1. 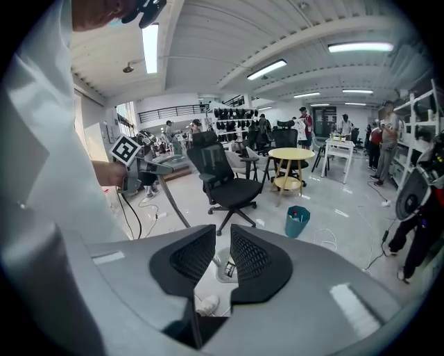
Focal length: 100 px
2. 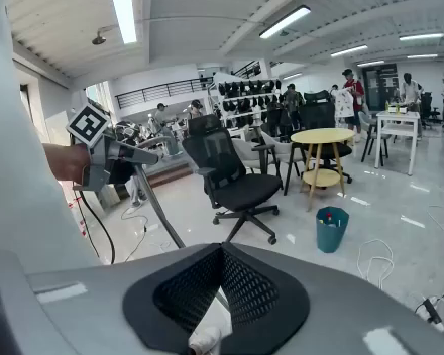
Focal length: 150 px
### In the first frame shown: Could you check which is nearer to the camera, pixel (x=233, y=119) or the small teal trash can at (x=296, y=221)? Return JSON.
{"estimate": "small teal trash can at (x=296, y=221)"}

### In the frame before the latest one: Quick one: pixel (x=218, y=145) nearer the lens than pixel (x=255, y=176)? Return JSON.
{"estimate": true}

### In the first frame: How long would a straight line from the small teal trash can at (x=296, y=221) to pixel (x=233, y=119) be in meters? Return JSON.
{"estimate_m": 3.40}

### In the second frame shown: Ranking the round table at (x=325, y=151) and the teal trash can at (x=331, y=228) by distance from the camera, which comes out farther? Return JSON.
{"estimate": "round table"}

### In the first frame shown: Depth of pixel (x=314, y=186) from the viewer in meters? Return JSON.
{"estimate_m": 1.52}

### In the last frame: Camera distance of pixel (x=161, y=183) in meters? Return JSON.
{"estimate_m": 3.03}

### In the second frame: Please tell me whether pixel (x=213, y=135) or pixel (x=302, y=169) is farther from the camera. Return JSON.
{"estimate": "pixel (x=302, y=169)"}

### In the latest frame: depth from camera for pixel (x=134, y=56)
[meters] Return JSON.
{"estimate_m": 2.46}

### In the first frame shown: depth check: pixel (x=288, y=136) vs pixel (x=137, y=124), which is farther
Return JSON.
{"estimate": "pixel (x=137, y=124)"}

